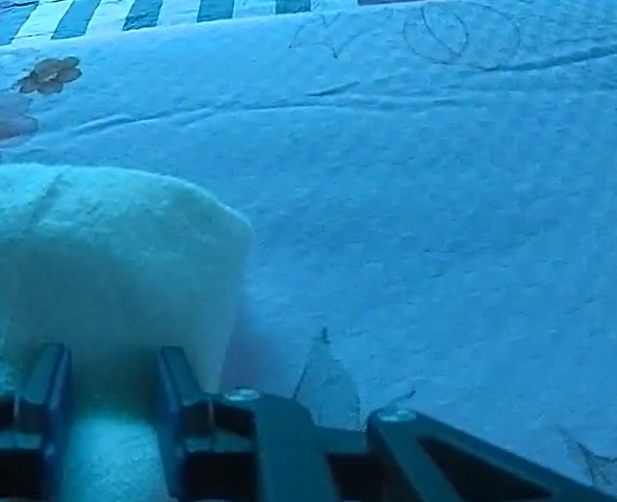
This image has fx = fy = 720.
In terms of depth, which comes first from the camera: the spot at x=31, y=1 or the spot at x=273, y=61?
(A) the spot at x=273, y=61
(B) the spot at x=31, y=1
A
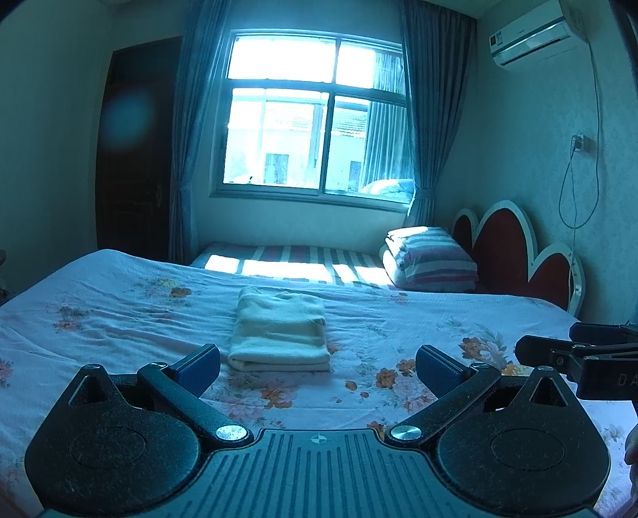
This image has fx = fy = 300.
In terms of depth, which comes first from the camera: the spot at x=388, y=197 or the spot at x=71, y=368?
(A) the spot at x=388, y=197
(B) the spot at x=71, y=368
B
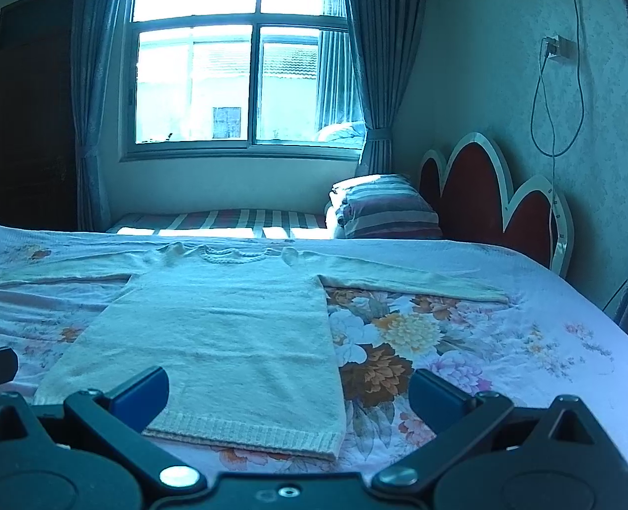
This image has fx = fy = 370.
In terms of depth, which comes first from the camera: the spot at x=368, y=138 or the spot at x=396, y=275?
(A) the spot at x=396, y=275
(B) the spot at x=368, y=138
A
